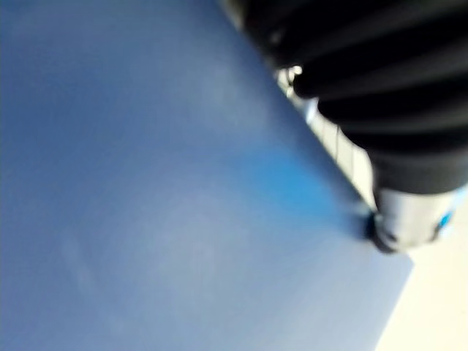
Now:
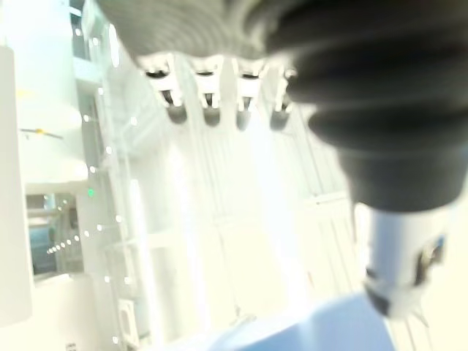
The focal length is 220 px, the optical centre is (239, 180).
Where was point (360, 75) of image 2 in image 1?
on the gripper
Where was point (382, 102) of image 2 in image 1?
on the gripper
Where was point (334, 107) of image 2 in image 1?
on the gripper
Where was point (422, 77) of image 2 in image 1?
on the gripper
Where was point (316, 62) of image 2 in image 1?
on the gripper
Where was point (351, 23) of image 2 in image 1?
on the gripper
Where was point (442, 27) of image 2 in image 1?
on the gripper
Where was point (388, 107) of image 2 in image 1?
on the gripper
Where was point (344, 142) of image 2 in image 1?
on the gripper
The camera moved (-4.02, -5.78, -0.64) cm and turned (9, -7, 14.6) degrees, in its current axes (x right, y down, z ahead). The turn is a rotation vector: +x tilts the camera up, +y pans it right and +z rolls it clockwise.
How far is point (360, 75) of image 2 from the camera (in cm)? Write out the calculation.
Match in image 1: it moves with the camera, so can't triangulate
Depth by eye ≈ 5.5 cm
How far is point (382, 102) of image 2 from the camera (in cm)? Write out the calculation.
Match in image 1: it moves with the camera, so can't triangulate
Depth by eye ≈ 5.8 cm
